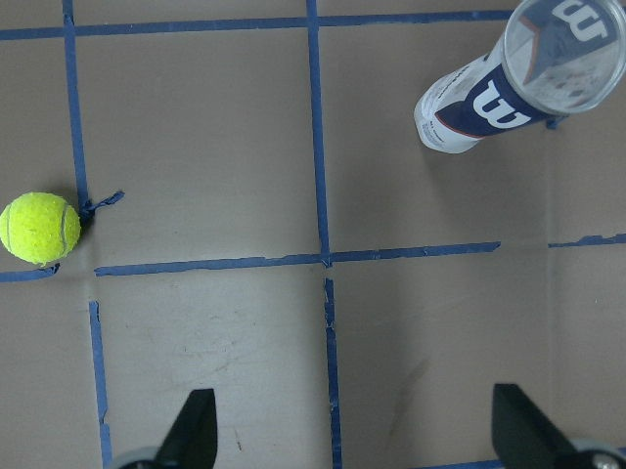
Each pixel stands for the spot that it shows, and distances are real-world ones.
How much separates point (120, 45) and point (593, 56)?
1.333 feet

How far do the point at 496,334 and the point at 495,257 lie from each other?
3.28 inches

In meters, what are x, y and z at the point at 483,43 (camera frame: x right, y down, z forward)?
(0.170, -0.195, 0.462)

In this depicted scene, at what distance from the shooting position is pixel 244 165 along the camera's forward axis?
0.458 metres

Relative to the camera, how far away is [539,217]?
0.478m

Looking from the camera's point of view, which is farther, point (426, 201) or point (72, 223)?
point (426, 201)

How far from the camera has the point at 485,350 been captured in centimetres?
48.4

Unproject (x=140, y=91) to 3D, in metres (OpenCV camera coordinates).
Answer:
(-0.175, -0.141, 0.448)

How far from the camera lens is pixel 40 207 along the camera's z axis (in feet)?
1.311

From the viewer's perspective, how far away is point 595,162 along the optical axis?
0.477 meters

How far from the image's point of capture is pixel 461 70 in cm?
36.0

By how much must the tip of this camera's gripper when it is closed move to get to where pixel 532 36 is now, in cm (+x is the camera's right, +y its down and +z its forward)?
(11.6, -17.6, 10.7)

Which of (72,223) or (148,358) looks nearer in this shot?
(72,223)

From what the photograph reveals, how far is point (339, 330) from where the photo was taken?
47.5 cm

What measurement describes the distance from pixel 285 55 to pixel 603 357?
0.467 m

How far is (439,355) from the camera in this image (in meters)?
0.482

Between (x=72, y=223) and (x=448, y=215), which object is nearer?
(x=72, y=223)

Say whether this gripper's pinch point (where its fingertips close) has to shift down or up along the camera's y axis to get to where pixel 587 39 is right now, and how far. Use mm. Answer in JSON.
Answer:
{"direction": "up", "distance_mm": 176}

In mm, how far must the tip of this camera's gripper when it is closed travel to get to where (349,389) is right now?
337

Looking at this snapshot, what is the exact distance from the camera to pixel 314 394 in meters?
0.478

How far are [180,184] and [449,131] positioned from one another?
0.263 meters

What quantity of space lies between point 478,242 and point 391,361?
6.11 inches

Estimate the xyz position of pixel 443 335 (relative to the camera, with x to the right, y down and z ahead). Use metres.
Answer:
(0.134, 0.109, 0.481)

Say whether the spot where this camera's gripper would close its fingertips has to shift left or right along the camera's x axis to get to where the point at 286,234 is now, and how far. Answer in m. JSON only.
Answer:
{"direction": "left", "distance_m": 0.044}

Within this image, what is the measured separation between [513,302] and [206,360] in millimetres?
329
